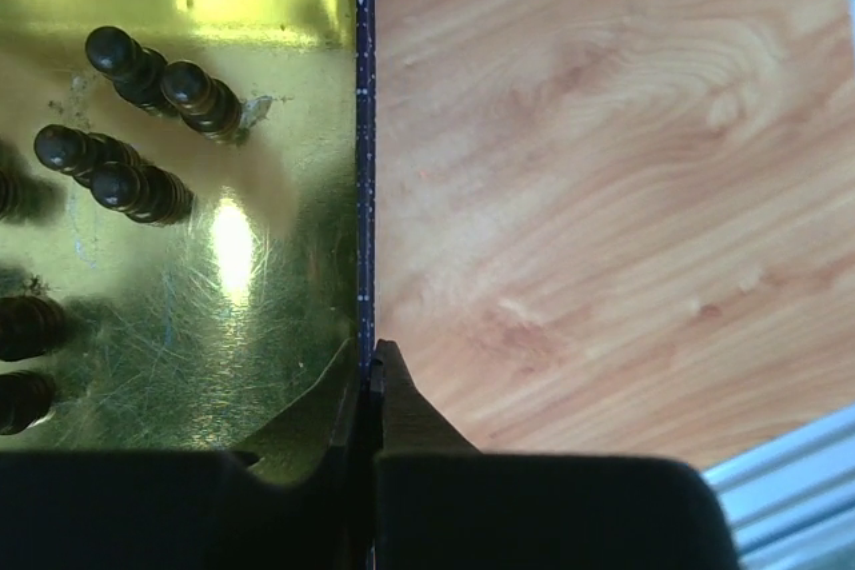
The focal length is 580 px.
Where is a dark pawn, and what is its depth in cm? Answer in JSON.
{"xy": [131, 64], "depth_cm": 15.5}
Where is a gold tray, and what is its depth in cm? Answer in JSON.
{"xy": [210, 301], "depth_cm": 17.8}
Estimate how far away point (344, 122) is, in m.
0.171
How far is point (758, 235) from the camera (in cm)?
23.5
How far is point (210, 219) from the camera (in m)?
0.176
